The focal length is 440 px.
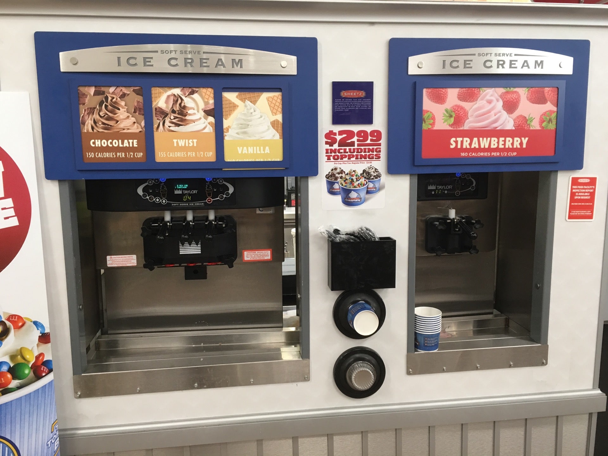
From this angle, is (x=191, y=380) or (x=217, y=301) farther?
(x=217, y=301)

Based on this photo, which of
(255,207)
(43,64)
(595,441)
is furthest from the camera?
(595,441)

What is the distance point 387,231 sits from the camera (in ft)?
5.19

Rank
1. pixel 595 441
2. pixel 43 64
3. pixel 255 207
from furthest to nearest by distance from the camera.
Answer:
1. pixel 595 441
2. pixel 255 207
3. pixel 43 64

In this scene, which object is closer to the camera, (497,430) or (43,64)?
(43,64)

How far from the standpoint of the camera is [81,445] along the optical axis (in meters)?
1.53

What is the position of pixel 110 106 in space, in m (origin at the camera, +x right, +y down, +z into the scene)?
(-0.61, -0.38, 1.38)

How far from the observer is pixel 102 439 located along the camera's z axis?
60.4 inches

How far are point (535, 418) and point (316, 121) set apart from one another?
1455mm

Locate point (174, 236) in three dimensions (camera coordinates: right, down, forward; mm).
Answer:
(-485, 32, 1632)

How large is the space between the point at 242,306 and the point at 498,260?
1194mm

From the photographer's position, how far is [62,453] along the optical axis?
5.07 ft

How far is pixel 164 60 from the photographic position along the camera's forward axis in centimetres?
137

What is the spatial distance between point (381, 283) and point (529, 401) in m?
0.80

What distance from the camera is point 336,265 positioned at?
1496 millimetres

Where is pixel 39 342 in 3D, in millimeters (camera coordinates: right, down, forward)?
(-861, 372, 1425)

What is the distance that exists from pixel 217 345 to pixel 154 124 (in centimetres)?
91

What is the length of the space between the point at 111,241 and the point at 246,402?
2.71ft

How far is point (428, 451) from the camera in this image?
1721mm

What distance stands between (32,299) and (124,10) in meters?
0.96

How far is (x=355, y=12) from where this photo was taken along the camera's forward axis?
144cm

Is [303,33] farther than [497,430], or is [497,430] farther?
[497,430]

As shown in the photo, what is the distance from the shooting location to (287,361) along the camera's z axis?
1.59 metres
